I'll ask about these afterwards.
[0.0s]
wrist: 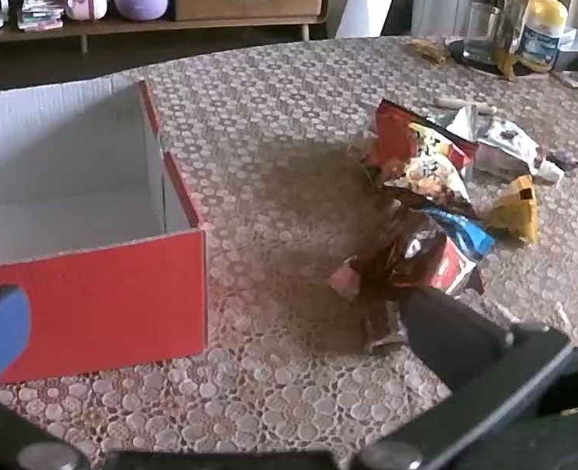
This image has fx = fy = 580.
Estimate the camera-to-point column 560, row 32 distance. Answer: roughly 76.6 cm
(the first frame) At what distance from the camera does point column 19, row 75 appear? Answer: roughly 172.3 cm
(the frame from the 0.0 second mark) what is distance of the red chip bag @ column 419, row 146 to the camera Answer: roughly 49.1 cm
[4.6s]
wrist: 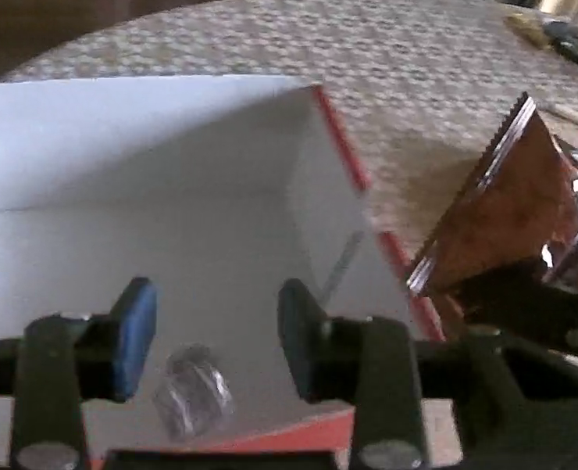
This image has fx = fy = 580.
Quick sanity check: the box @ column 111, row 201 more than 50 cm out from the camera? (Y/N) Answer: N
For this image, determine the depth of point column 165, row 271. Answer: roughly 37.7 cm
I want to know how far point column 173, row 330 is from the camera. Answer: roughly 35.4 cm
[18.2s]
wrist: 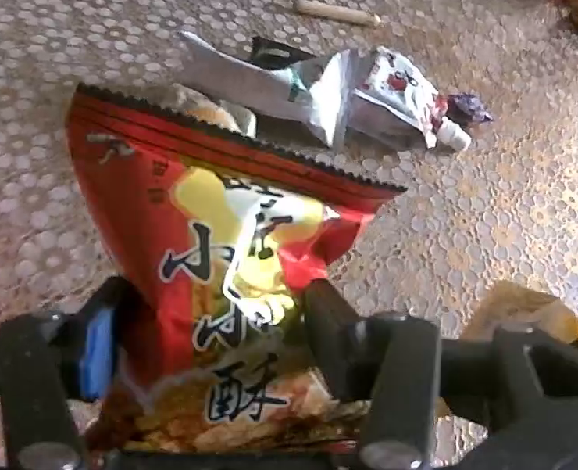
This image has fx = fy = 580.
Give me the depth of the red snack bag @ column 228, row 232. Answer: roughly 13.9 cm
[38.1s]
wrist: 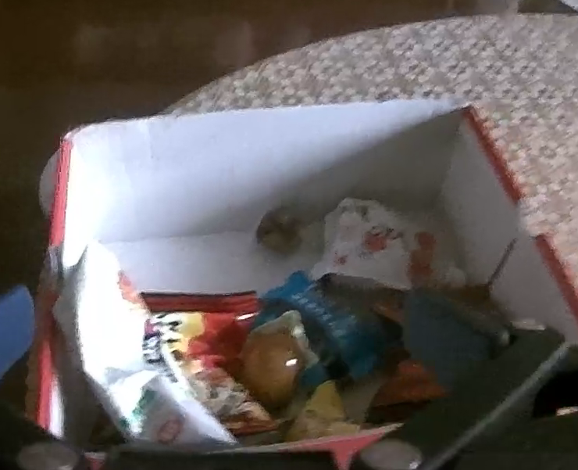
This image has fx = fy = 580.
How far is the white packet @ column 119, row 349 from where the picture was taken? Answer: roughly 25.9 cm
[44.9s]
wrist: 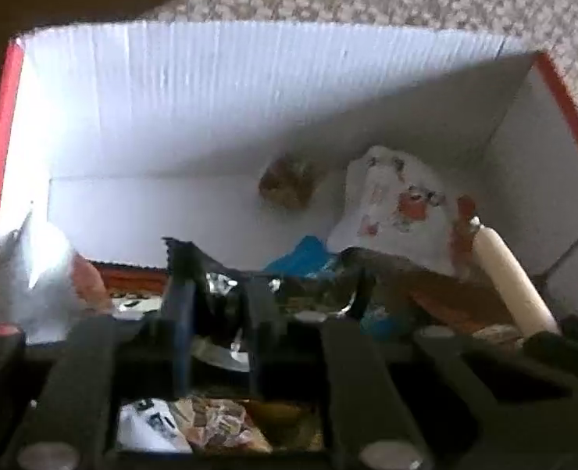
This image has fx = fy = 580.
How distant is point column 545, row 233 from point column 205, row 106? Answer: roughly 19.6 cm
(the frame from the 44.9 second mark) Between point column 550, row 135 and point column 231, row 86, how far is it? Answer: roughly 17.2 cm
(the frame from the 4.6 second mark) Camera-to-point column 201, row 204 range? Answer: roughly 41.6 cm
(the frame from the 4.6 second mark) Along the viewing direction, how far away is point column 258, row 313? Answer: roughly 37.8 cm
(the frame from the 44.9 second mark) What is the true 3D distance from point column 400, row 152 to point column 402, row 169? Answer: roughly 2.9 cm
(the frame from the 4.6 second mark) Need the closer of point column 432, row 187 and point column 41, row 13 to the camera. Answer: point column 432, row 187
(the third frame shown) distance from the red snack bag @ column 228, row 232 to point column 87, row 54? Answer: roughly 32.6 cm
